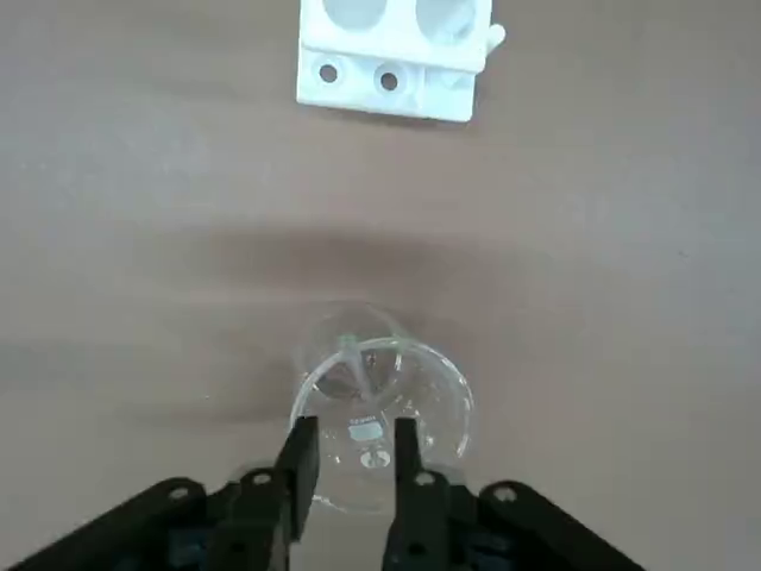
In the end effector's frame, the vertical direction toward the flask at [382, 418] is down.
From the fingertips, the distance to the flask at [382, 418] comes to 5.0 in.
